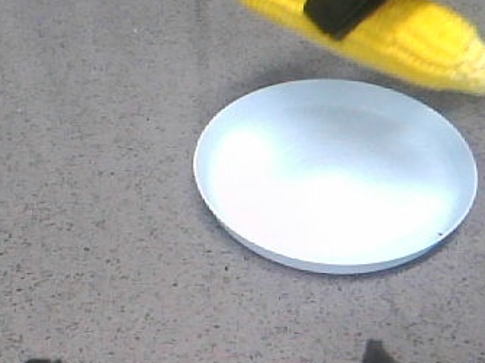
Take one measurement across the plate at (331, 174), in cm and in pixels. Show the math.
Real size ≈ 17.9 cm
Opposite edges: (195, 177), (477, 177)
Size in pixels = 477 - 195 = 282 px
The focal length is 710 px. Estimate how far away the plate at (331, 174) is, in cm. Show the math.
Distance = focal length * real size / size in pixels = 710 * 17.9 / 282 = 45.1 cm
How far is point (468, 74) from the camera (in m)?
0.384
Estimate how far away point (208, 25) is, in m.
0.620
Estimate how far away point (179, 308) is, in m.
0.410
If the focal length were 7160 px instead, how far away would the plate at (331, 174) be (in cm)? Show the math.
Distance = focal length * real size / size in pixels = 7160 * 17.9 / 282 = 454.5 cm
